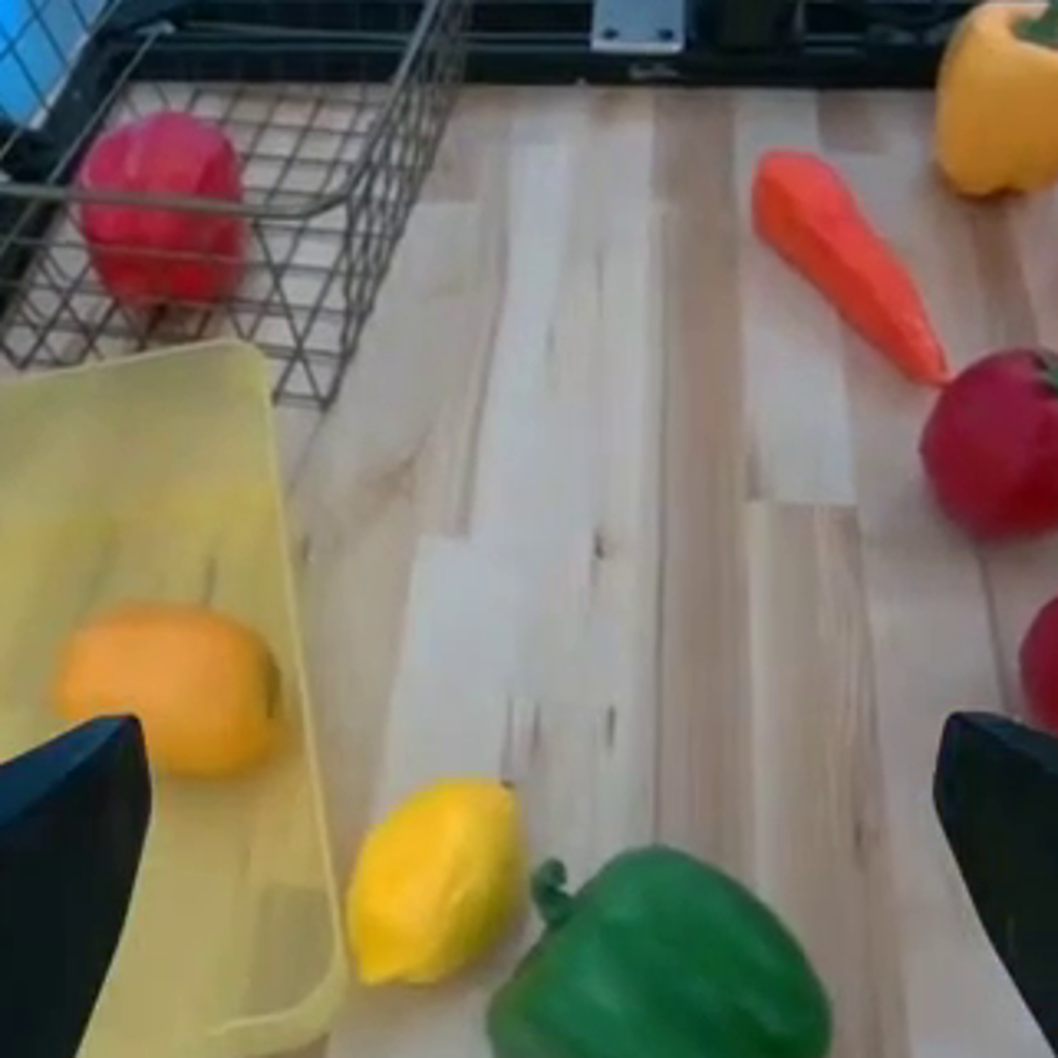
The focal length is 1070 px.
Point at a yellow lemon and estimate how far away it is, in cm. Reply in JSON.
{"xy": [440, 868], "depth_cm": 31.4}
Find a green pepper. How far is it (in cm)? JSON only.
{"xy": [657, 1016], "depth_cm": 26.3}
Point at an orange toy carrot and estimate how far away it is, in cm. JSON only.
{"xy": [805, 212], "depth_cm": 48.9}
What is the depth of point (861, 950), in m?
0.335
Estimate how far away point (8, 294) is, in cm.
53.7
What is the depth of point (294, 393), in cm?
48.6
